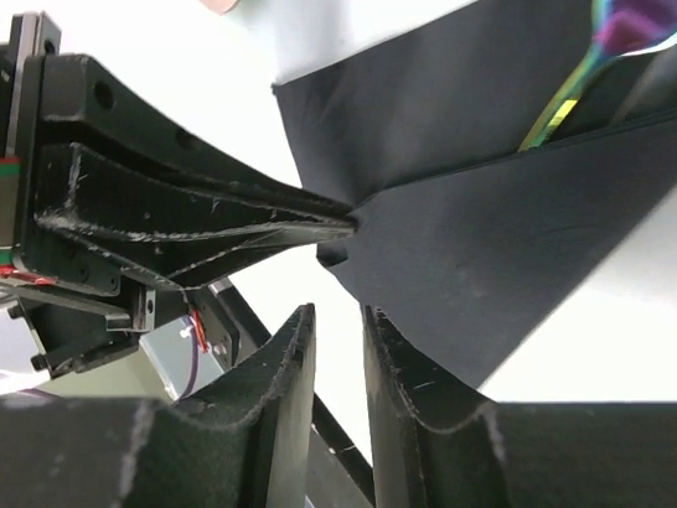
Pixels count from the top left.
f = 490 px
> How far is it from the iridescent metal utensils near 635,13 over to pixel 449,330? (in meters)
Close to 0.132 meters.
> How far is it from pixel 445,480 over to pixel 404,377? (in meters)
Close to 0.043 meters.
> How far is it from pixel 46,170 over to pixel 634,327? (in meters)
Close to 0.171 meters.
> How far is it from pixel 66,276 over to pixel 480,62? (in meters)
Close to 0.140 meters.
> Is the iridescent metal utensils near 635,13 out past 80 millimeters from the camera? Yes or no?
Yes.
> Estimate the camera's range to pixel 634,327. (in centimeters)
I'd estimate 14.1 centimeters.
